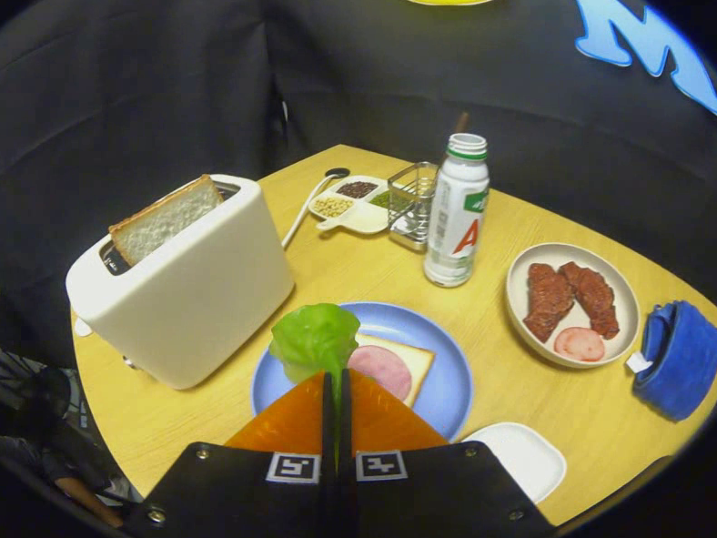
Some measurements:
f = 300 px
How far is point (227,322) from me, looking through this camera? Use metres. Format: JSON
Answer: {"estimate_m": 0.272}
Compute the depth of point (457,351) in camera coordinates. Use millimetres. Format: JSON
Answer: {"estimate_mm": 269}
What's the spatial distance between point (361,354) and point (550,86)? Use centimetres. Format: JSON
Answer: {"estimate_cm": 60.2}
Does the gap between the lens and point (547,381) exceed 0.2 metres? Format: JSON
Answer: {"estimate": true}
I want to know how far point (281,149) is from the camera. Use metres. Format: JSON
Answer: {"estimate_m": 0.961}
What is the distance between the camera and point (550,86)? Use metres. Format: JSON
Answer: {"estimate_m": 0.358}
